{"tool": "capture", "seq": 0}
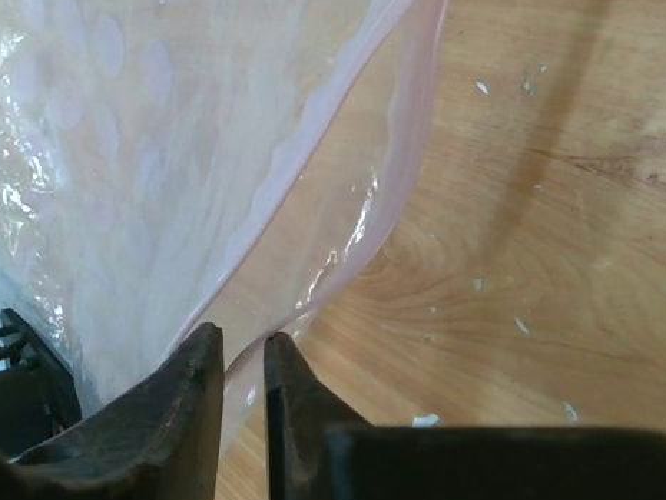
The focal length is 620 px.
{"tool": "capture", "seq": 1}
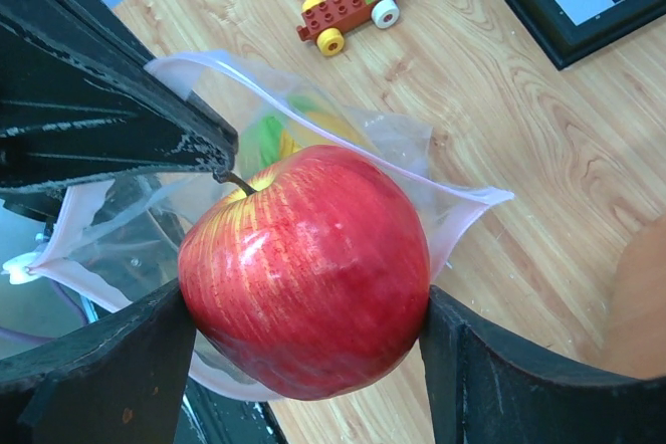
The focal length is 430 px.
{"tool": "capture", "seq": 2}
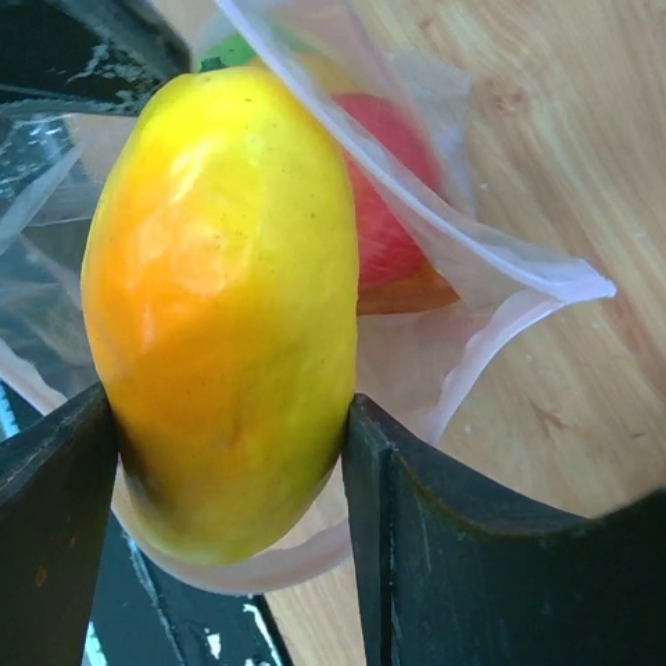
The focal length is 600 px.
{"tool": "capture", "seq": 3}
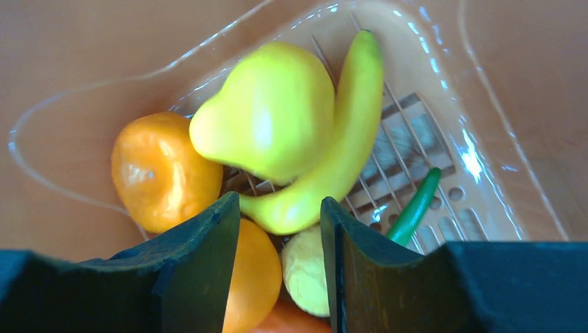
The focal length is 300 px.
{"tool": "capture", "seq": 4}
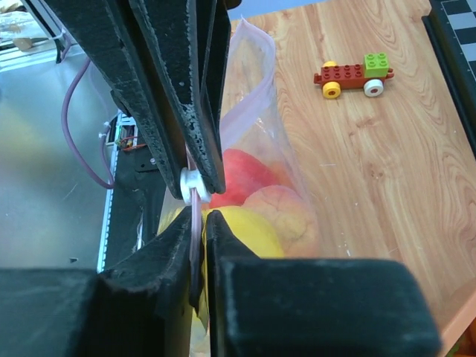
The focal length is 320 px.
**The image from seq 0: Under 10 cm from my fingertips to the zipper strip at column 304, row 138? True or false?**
true

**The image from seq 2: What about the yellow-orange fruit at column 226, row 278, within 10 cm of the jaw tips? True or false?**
true

